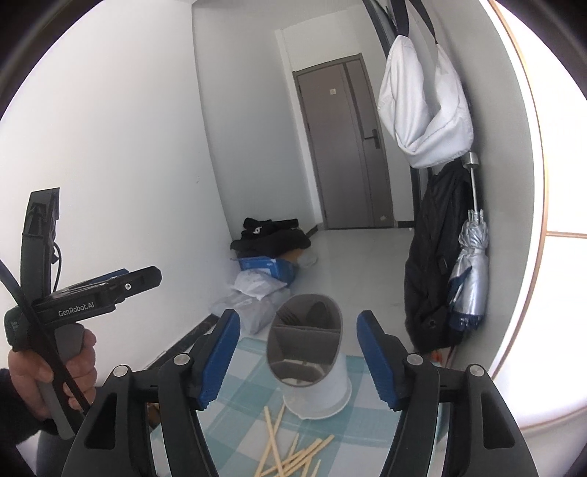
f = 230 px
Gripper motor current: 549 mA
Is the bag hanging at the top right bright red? No, it's white.
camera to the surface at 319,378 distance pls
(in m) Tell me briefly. 0.251 m.
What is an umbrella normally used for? It is used to keep rain or sun off a person.
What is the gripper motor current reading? 549 mA
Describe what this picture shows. A wide-angle view from a gripper shows a white container and thin wooden sticks on a pale checked surface, with a room, a door and hanging items behind.
